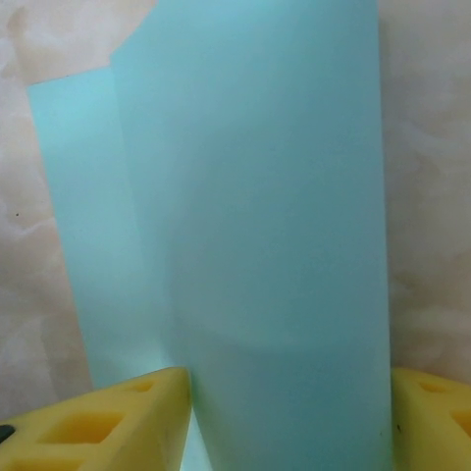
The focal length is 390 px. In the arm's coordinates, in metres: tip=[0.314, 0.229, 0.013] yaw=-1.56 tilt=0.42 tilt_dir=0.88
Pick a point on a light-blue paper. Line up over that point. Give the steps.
Light-blue paper: at (213, 161)
Where the gripper would land: (287, 385)
Error right in the image ~ -0.010 m
Error up in the image ~ 0.053 m
Image right, in the arm's axes = (cos(yaw), sin(yaw)) = (cos(-1.56), sin(-1.56)) = (0.011, -1.000)
Image up, in the arm's axes = (-sin(yaw), cos(yaw)) = (1.000, 0.011)
Move = error right * image right + error up * image up = -0.010 * (0.011, -1.000) + 0.053 * (1.000, 0.011) = (0.053, 0.011) m
Target = tip + move = (0.314, 0.229) + (0.053, 0.011) = (0.367, 0.240) m
Length of the move = sqrt(0.053**2 + 0.011**2) = 0.054 m
Already lined up (within 0.02 m)? 0.054 >= 0.02, so no
